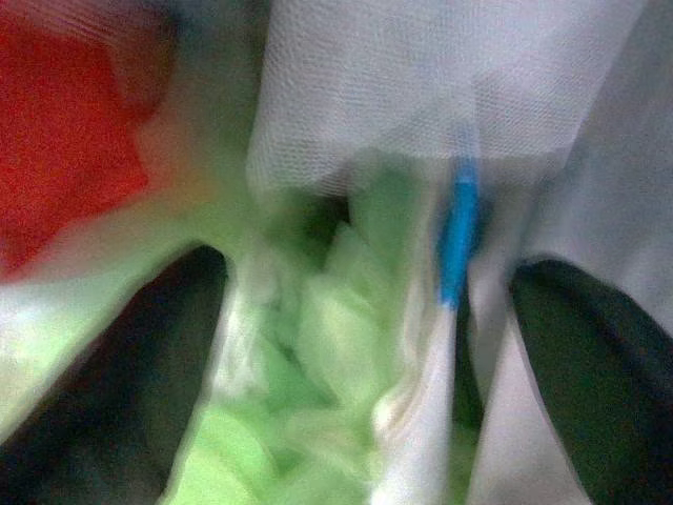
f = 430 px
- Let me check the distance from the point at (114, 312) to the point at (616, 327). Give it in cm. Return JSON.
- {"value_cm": 7.9}
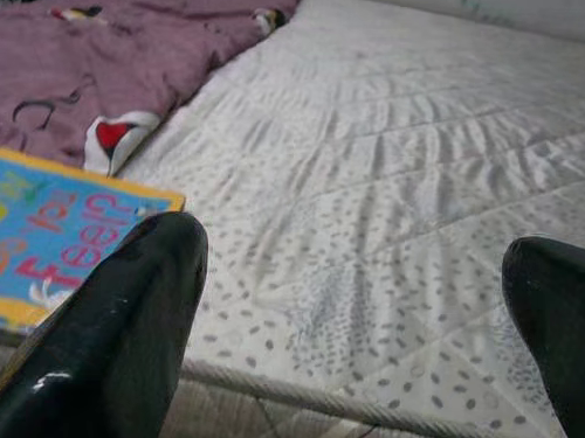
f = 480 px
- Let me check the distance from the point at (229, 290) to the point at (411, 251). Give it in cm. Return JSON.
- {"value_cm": 16.5}
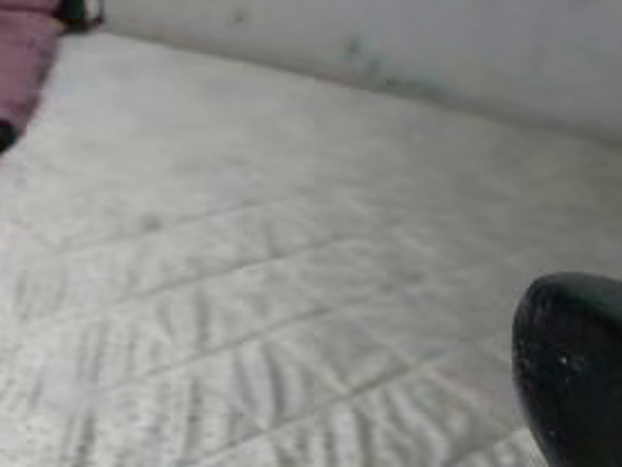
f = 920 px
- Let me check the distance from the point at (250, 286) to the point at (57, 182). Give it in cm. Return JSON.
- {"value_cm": 24.7}
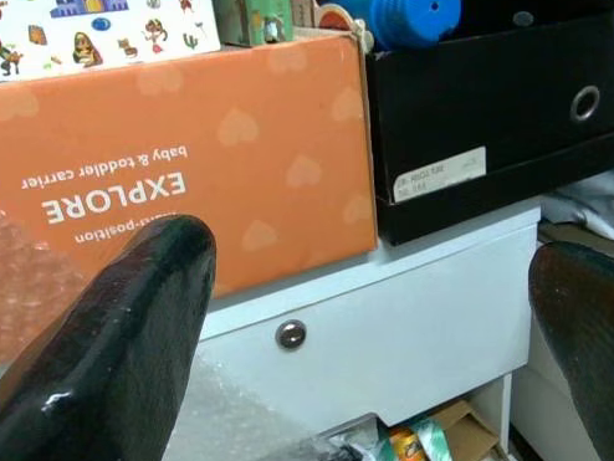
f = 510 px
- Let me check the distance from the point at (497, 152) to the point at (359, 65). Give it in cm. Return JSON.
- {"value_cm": 11.9}
